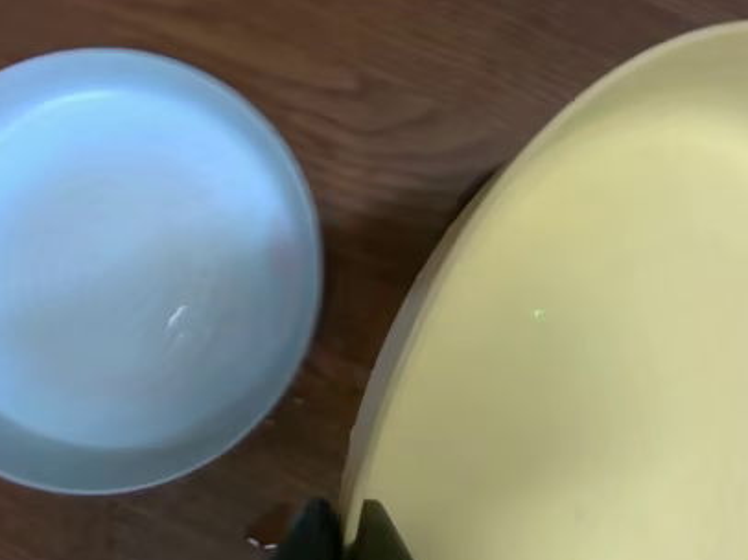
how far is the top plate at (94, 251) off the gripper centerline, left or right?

Left 109 millimetres.

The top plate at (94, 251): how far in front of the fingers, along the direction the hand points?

180 millimetres.

